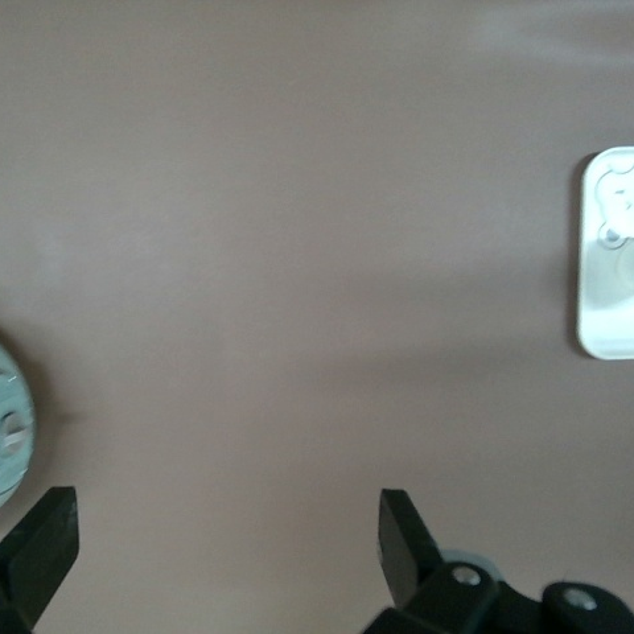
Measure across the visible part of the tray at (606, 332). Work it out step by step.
Physical span ≈ 22.3 cm
Opposite edges: (627, 147), (627, 358)
Span in pixels = 358 − 147 = 211 px
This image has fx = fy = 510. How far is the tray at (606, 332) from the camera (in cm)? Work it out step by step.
Depth = focal length × physical span / span in pixels = 510 × 22.3 / 211 = 53.9 cm
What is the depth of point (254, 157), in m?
0.542
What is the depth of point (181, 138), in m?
0.542
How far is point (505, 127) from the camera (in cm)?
53.4
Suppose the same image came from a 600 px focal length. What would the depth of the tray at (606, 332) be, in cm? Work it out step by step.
Depth = focal length × physical span / span in pixels = 600 × 22.3 / 211 = 63.4 cm
